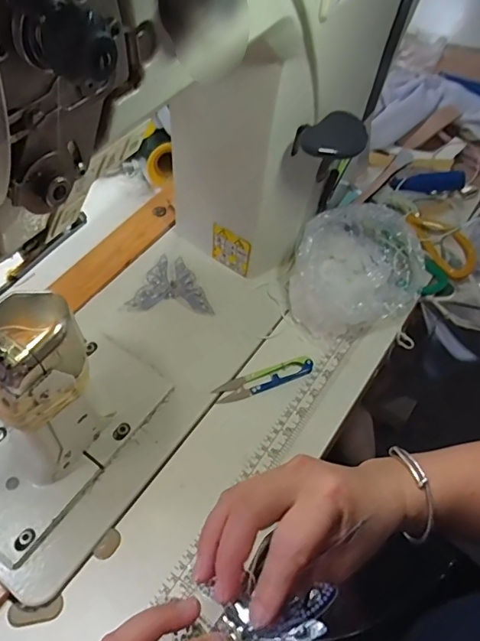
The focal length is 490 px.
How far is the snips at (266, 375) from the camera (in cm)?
49.3
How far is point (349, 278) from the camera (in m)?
0.470
